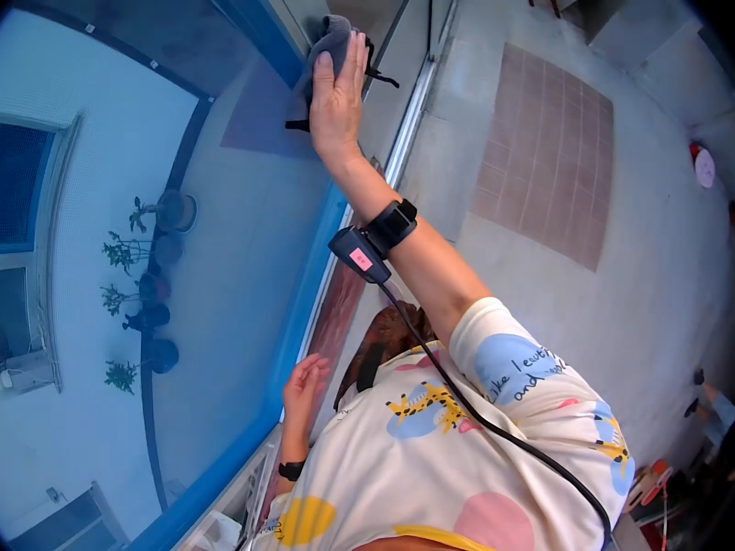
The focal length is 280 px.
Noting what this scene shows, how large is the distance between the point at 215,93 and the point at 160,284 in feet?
3.81

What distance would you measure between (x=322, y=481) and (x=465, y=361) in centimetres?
19.3

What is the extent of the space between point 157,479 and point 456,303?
290.5cm

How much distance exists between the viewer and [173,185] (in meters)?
1.23

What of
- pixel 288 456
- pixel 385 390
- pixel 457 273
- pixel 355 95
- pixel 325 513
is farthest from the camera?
pixel 288 456

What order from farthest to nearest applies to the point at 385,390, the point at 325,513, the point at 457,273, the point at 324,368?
the point at 324,368, the point at 385,390, the point at 457,273, the point at 325,513

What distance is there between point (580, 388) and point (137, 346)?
78.58 inches

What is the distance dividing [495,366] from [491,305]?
70 millimetres

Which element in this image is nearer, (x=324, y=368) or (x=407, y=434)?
(x=407, y=434)

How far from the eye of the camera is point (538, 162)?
48.60 inches

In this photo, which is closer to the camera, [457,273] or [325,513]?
[325,513]

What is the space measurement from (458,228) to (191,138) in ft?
4.96

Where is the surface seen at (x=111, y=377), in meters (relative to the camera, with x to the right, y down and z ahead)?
(-1.418, 0.570, 1.010)

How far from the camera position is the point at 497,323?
25.5 cm

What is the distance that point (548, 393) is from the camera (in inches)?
6.98

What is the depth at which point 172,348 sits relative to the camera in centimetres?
141.8

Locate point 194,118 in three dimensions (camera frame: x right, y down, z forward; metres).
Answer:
(-0.961, -0.896, 1.194)

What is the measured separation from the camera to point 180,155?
3.938 ft

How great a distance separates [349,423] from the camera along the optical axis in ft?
0.99

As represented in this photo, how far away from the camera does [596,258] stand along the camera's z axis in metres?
1.25

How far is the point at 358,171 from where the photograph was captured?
0.27 metres

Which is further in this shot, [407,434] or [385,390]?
[385,390]

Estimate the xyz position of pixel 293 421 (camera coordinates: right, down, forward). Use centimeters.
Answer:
(-11.6, 23.6, 40.0)
